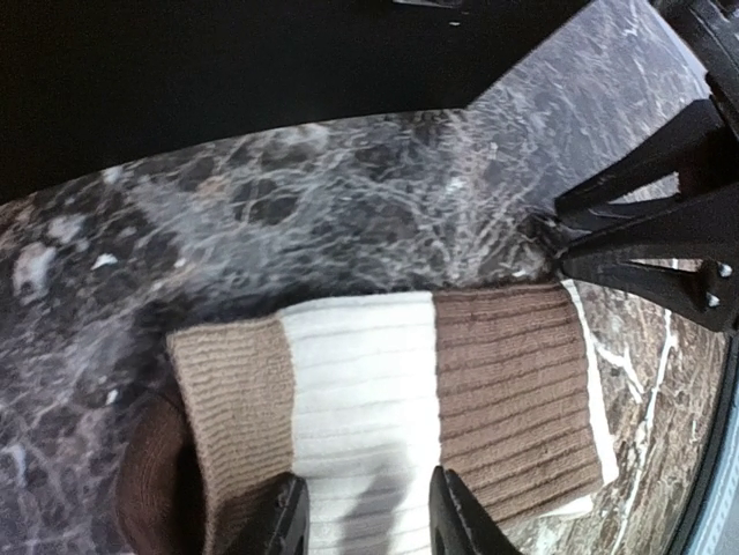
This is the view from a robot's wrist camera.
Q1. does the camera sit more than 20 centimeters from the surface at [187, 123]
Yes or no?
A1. no

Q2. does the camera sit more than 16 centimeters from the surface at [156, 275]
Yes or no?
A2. no

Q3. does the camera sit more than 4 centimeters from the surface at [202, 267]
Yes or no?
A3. yes

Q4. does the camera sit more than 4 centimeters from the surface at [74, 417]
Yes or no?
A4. yes

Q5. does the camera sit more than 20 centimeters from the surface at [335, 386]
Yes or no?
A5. no

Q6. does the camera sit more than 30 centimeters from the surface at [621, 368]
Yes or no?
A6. no

